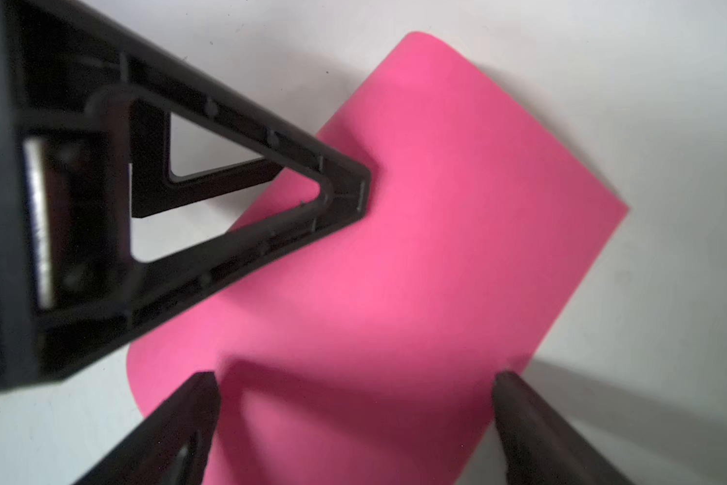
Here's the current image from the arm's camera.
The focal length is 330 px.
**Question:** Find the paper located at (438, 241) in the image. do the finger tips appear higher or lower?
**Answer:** In the image, the finger tips appear lower than the paper located at (438, 241).

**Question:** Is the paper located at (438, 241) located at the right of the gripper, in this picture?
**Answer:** Yes

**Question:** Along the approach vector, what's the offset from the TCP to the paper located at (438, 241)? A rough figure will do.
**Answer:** 1 in or so.

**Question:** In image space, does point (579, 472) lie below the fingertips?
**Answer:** Yes.

